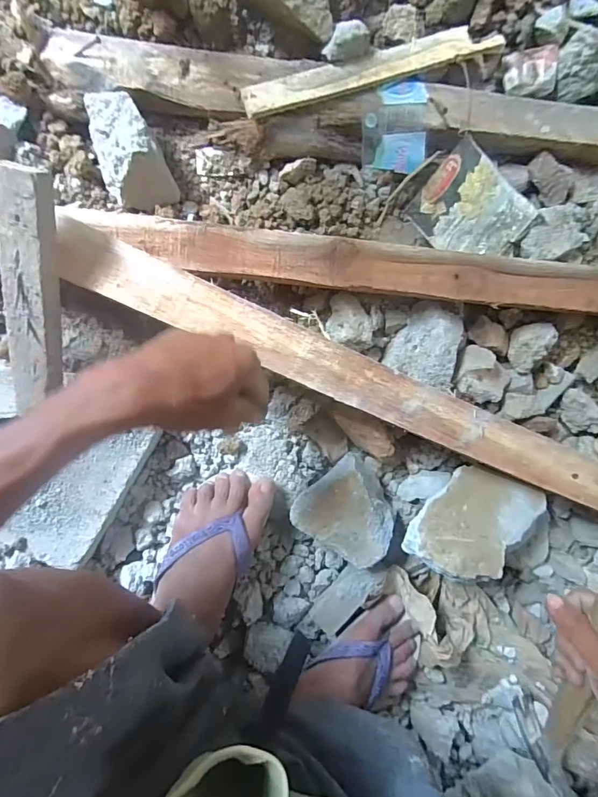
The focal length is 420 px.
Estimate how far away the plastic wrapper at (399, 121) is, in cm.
49.4
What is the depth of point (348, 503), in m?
0.495
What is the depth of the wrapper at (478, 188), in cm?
51.1
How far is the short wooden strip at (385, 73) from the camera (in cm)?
47.8
